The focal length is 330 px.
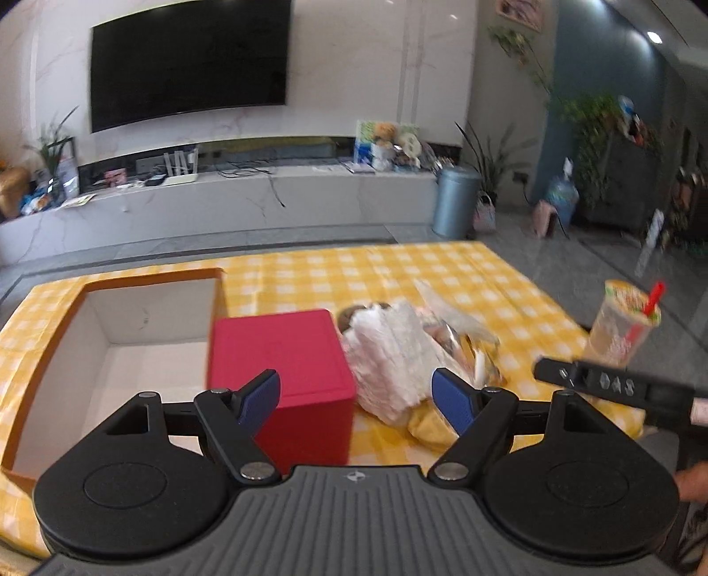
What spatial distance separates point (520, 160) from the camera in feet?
6.95

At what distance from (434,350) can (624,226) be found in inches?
126.52

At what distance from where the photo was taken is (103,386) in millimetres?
322

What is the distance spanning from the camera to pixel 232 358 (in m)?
0.25

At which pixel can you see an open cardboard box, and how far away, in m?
(133, 346), 0.384 m

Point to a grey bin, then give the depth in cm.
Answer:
[455, 198], 168.7 cm

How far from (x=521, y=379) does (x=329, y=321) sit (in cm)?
28.2

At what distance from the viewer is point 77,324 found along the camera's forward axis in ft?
0.99

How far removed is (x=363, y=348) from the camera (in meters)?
0.35

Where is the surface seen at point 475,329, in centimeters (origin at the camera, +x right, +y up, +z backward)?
(14.8, -4.1, -39.3)

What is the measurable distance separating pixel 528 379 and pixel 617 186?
2777 mm

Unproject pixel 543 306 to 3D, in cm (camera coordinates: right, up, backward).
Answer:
(34.8, -1.9, -54.6)

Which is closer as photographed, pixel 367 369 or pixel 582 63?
pixel 367 369

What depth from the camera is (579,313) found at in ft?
4.17

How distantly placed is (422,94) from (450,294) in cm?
170.4

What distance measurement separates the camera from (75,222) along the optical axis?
1.36 meters

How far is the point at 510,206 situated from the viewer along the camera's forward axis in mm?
2334

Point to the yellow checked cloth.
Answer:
(309, 275)

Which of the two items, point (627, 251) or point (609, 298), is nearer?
point (609, 298)

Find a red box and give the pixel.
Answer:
(282, 367)

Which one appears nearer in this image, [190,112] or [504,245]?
[190,112]
